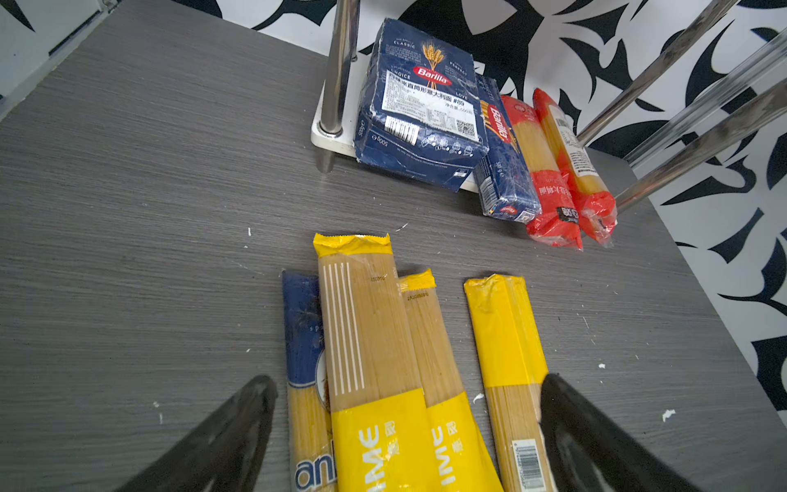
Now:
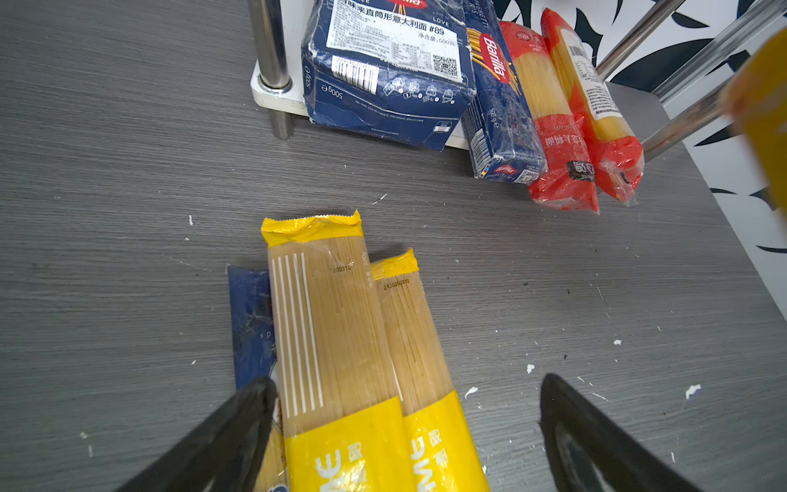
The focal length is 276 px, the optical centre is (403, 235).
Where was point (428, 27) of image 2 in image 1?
[452, 99]
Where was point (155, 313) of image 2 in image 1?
[218, 305]
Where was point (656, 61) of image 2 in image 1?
[625, 134]
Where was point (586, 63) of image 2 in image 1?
[569, 132]
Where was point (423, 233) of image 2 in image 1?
[437, 259]
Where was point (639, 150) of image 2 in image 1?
[612, 202]
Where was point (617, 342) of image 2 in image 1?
[602, 366]
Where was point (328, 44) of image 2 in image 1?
[383, 107]
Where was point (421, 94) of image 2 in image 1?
[448, 147]
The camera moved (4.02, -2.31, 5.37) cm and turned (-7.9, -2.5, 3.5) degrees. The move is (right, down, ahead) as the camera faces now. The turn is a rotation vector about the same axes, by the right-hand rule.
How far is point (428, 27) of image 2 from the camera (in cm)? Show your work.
In image 1: (452, 99)
Lens distortion: small, but non-square pixels can throw off triangulation
Depth ≈ 25.6 cm
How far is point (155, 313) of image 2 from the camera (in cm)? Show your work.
In image 1: (218, 305)
Lens distortion: small
Without the rotation = (218, 305) rotated by (7.9, 2.5, -3.5) degrees = (243, 274)
Shift in x = 243 - 155 = 88 px
Pixels from centre = 243 - 403 = -160 px
Depth = (focal length * move right - pixels from centre * move ahead) / shift = (276 * 4.02 - (-160) * 5.37) / 88 = (1109.52 - (-859.2)) / 88 = 1968.72 / 88 = 22.4 cm
